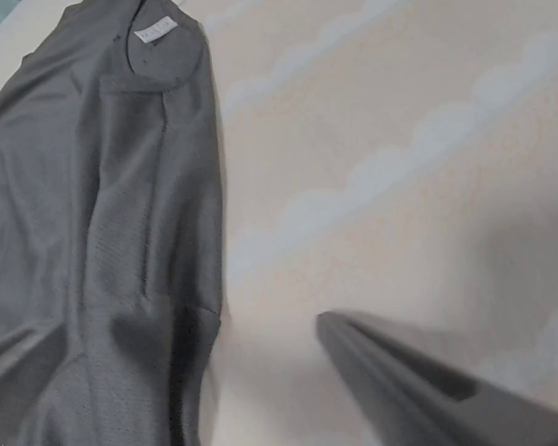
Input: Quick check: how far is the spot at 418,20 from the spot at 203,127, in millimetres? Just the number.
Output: 118
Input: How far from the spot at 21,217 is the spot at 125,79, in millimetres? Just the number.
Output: 134
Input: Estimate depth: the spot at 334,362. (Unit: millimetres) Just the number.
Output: 100
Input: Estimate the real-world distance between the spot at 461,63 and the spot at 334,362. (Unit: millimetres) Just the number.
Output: 122
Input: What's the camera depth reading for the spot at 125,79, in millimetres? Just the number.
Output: 186
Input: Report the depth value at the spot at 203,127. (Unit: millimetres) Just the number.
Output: 150
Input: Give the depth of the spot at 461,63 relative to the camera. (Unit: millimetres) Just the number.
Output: 120
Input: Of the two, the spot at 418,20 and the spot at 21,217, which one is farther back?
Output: spot at 21,217
